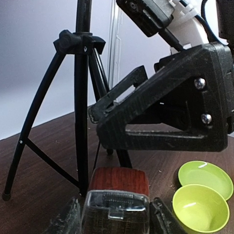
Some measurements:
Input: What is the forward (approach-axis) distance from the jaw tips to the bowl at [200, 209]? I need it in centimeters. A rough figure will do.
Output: 11 cm ahead.
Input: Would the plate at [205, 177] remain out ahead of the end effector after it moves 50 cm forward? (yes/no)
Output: No.
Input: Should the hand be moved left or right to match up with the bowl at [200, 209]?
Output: right
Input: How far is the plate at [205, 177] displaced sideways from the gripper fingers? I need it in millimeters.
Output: About 234 mm to the right.
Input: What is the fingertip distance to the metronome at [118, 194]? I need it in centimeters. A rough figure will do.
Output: About 2 cm straight-line.
